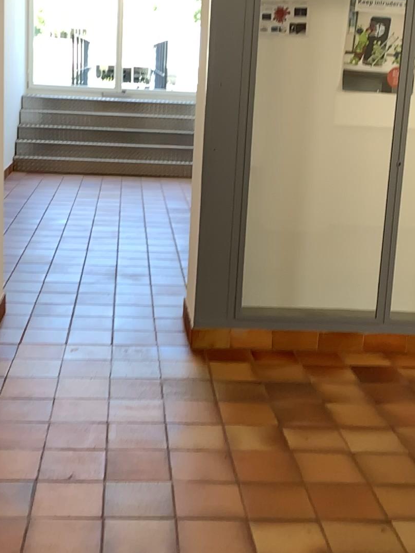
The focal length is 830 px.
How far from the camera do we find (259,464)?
3.42m

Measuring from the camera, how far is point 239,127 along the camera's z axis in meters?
4.37

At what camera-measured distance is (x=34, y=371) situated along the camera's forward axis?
4208 millimetres

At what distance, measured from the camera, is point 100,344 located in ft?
15.2

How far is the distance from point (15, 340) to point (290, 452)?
5.89 ft

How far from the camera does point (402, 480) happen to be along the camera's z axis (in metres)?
3.36

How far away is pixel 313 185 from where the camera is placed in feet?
15.9

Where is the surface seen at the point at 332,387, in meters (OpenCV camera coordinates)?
(0.63, 0.55, 4.23)

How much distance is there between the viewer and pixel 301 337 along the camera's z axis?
4807 millimetres

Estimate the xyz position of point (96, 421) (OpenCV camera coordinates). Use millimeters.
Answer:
(-491, 639, 3714)

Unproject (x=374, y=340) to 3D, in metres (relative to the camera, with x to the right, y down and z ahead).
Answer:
(0.97, 0.37, 4.83)

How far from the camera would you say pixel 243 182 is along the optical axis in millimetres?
4620

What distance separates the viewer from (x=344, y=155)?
481 cm
